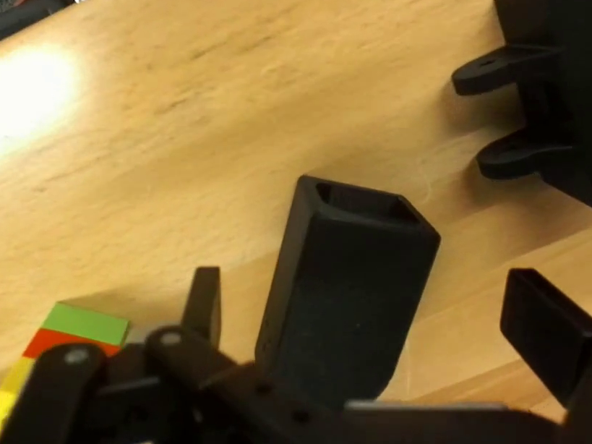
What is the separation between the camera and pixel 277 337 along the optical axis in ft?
0.613

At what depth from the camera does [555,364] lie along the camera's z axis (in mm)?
138

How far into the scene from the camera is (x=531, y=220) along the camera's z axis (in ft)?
0.739

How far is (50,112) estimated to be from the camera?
0.190 m

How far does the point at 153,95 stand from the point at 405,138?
96 mm

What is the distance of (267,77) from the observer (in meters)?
0.193

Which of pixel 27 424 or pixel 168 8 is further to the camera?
pixel 168 8

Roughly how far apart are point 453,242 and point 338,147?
65mm

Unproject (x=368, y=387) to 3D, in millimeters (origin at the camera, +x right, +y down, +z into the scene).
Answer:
(26, 59, 193)

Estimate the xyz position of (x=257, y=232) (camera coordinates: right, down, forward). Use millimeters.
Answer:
(-16, 4, 215)

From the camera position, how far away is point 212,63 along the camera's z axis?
190mm

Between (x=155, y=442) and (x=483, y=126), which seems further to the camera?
(x=483, y=126)

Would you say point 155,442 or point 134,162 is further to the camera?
point 134,162

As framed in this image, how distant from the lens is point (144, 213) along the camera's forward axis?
0.679ft

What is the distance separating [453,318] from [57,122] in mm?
183

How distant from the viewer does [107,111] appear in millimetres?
192

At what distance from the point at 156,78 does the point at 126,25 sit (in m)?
0.020

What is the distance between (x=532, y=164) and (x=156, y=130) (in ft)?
0.446

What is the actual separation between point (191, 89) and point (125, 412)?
121mm

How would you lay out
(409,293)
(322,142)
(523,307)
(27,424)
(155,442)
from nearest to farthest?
(27,424), (155,442), (523,307), (409,293), (322,142)

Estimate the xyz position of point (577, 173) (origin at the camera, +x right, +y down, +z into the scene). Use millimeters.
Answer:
(96, -17, 188)

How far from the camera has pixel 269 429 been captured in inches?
3.22

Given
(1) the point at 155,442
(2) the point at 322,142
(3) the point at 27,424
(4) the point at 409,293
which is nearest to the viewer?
(3) the point at 27,424
